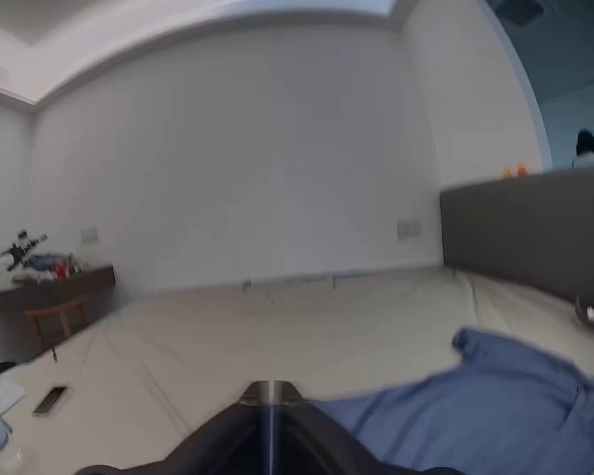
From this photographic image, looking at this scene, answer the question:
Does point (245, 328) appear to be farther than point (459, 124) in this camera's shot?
No

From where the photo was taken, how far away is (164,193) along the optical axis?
1.41m

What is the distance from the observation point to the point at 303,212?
1.47m

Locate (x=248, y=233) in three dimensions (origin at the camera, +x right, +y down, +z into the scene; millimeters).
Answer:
(-281, -26, 1452)

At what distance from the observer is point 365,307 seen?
85.5 cm

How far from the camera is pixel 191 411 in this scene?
14.00 inches

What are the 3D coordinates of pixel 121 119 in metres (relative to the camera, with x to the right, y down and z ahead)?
(-1.204, -0.897, 1.376)

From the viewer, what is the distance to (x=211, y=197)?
1433 millimetres

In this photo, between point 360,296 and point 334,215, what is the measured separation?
2.013 feet

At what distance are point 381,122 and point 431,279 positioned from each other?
1.00m

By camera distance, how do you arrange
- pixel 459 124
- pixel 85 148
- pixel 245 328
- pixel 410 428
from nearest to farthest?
pixel 410 428 → pixel 245 328 → pixel 459 124 → pixel 85 148

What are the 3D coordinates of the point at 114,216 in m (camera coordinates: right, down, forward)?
(-1.223, -0.183, 1.394)

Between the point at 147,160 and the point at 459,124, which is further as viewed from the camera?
the point at 147,160

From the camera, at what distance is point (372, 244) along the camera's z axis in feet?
4.89

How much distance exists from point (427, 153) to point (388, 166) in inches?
12.57

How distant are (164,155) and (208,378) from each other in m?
1.42

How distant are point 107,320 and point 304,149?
4.627 ft

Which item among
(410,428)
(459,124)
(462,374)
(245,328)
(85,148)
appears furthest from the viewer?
(85,148)

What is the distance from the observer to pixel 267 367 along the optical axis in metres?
0.51

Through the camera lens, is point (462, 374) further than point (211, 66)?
No

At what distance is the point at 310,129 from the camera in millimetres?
1454

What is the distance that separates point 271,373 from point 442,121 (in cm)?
169.4

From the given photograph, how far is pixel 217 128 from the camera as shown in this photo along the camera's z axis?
1.42 m
